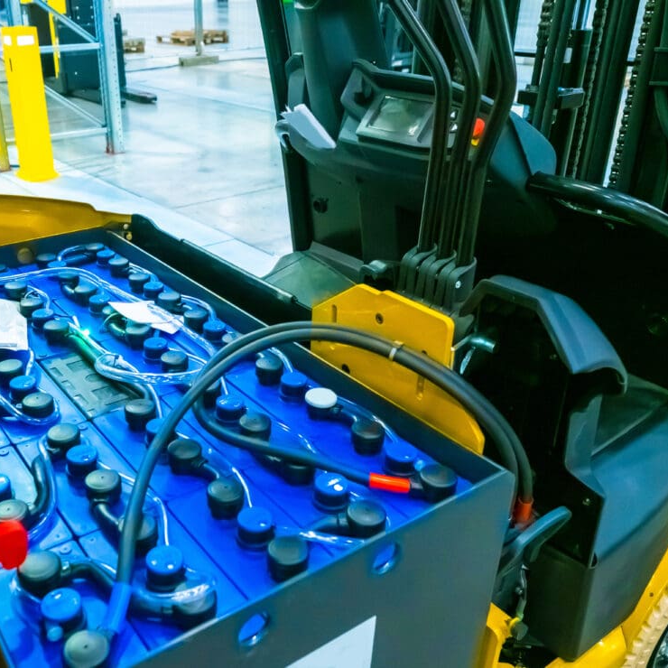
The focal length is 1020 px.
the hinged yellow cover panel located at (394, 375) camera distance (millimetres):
1724
